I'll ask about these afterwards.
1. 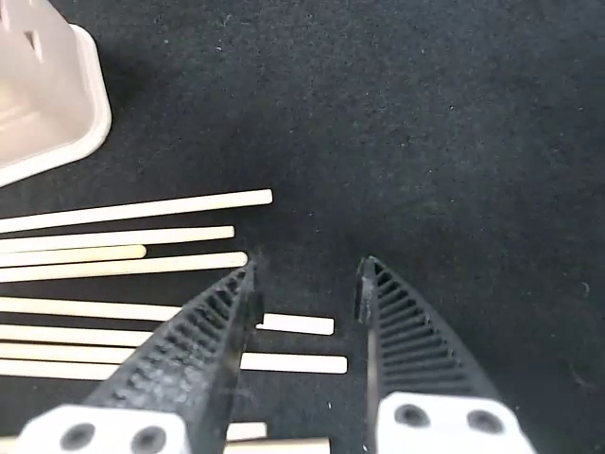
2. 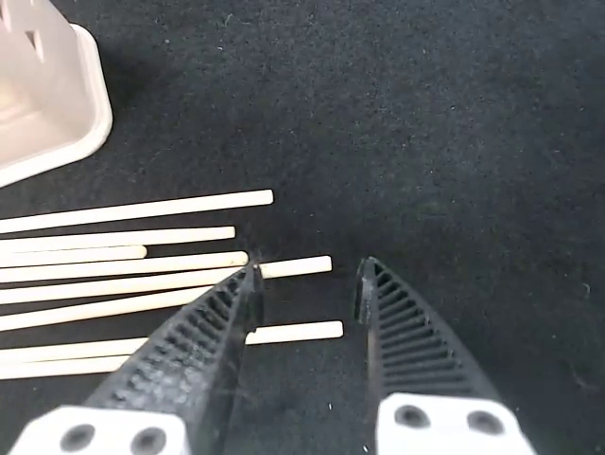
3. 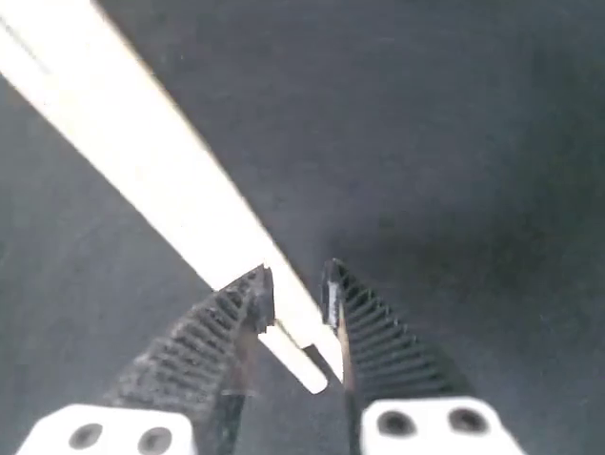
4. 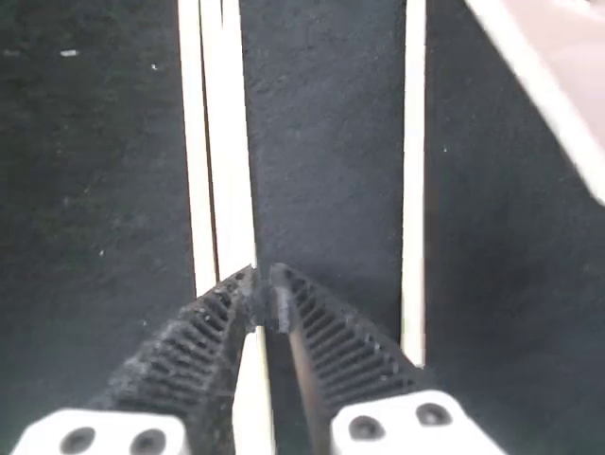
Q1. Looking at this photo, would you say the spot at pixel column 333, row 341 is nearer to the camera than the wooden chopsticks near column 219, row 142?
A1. yes

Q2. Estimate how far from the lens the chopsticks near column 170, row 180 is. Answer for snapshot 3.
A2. 13.4 centimetres

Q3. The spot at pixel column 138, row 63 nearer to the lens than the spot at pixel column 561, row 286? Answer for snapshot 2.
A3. no

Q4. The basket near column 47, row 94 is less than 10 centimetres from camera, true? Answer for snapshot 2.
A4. no

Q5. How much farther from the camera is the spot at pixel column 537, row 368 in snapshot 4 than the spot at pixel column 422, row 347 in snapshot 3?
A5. 6.5 centimetres

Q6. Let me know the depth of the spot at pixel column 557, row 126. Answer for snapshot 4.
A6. 14.9 centimetres

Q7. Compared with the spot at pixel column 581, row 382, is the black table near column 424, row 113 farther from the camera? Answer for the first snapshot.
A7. yes

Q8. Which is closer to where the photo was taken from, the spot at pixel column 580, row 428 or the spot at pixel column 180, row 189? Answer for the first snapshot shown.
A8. the spot at pixel column 580, row 428

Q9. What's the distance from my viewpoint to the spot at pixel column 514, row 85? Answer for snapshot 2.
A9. 17.1 centimetres

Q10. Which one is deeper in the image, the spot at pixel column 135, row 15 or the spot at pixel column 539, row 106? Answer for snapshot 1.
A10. the spot at pixel column 135, row 15

